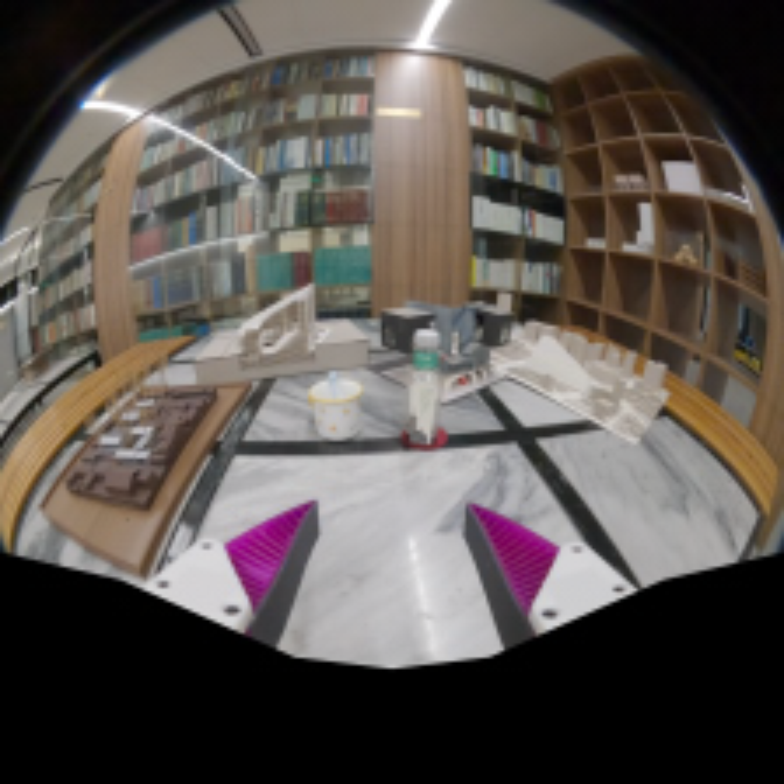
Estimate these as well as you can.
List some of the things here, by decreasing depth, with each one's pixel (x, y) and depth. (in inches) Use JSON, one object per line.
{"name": "white architectural model", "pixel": [288, 330], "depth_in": 35.5}
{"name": "white architectural model", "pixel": [600, 383], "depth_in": 33.0}
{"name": "black box", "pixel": [495, 327], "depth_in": 29.7}
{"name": "black box", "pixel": [397, 323], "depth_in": 29.7}
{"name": "white cup", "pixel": [337, 418], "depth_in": 21.6}
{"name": "clear plastic bottle", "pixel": [425, 390], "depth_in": 20.0}

